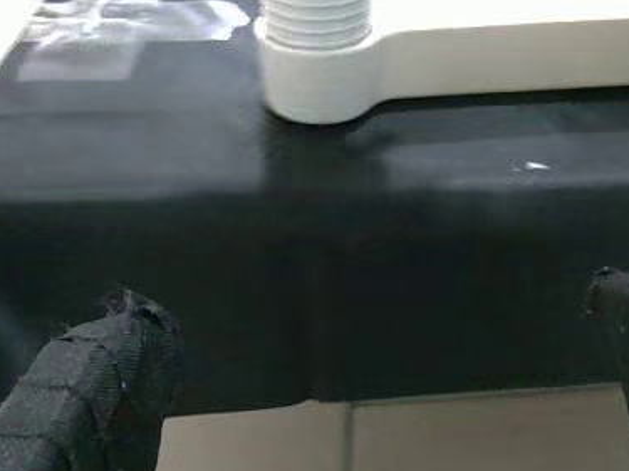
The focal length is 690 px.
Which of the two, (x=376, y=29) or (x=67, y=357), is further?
(x=376, y=29)

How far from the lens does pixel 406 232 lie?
26.1 cm

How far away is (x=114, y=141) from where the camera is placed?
0.963 feet

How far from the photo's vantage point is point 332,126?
295 mm

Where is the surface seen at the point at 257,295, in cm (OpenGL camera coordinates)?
(-2.3, -2.4, -27.5)

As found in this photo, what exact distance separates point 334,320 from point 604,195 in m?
0.117

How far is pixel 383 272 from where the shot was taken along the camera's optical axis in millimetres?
268

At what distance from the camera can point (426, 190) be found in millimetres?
261

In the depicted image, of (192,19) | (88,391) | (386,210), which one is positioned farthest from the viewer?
(192,19)

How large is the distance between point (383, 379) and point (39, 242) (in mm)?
150

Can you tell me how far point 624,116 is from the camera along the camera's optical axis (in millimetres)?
288

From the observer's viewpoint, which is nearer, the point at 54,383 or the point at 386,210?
the point at 54,383

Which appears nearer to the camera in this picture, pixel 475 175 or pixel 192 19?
pixel 475 175

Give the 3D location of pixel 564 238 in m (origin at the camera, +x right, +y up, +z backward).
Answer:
(0.097, -0.001, -0.260)

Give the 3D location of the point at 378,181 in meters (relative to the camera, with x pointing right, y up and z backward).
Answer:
(0.025, 0.020, -0.262)

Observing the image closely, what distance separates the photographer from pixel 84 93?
0.327 m

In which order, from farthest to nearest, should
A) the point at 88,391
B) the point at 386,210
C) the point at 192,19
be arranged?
the point at 192,19 > the point at 386,210 > the point at 88,391

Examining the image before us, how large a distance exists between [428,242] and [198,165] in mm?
97

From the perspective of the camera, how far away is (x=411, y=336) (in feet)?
0.923

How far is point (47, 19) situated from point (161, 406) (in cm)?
36.2

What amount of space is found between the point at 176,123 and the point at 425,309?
0.135 meters

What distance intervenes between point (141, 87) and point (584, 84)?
0.208 metres

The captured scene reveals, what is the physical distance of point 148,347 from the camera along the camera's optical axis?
0.297ft
